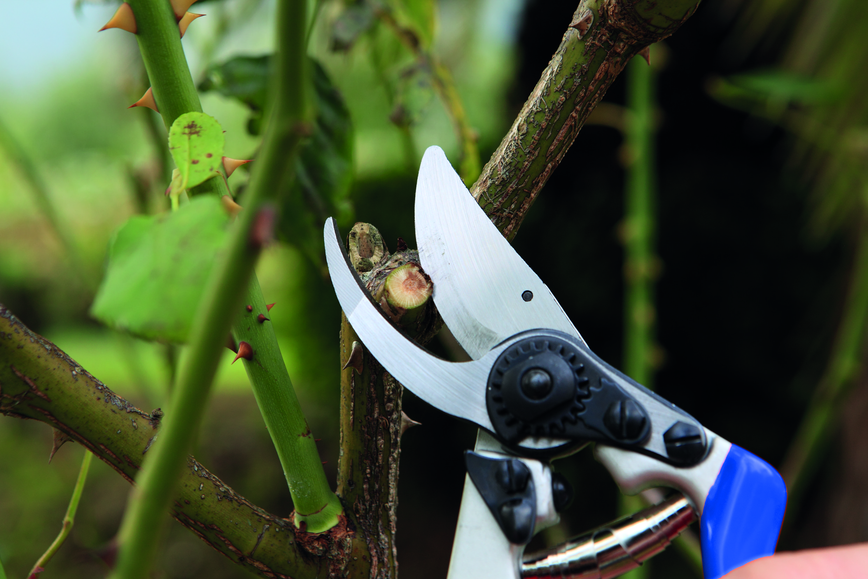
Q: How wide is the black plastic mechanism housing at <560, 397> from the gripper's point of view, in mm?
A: In reality, the black plastic mechanism housing at <560, 397> is 25mm wide.
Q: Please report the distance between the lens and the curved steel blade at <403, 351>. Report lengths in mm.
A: In this image, the depth of the curved steel blade at <403, 351> is roughly 177mm.
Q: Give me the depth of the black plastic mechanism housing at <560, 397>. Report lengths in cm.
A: The distance between the lens and the black plastic mechanism housing at <560, 397> is 17.6cm.
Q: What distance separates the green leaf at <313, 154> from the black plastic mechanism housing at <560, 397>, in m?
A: The distance of the green leaf at <313, 154> from the black plastic mechanism housing at <560, 397> is about 0.128m.
